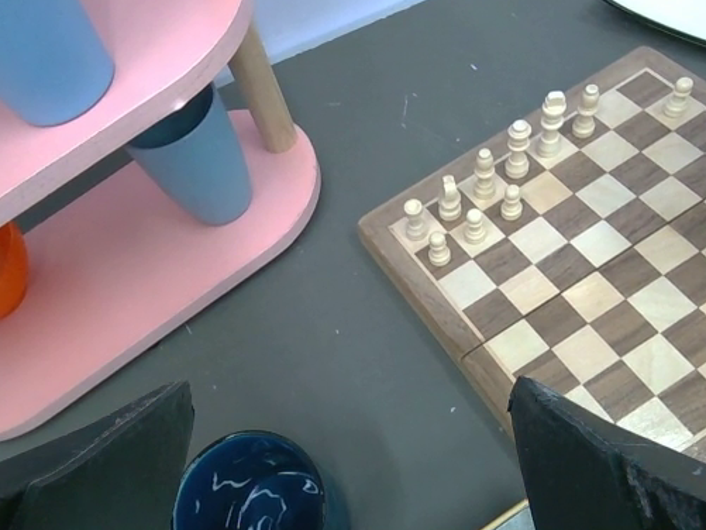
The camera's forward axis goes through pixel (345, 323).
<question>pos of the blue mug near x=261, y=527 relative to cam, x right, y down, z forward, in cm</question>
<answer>(-5.5, 13.5, 36.2)</answer>
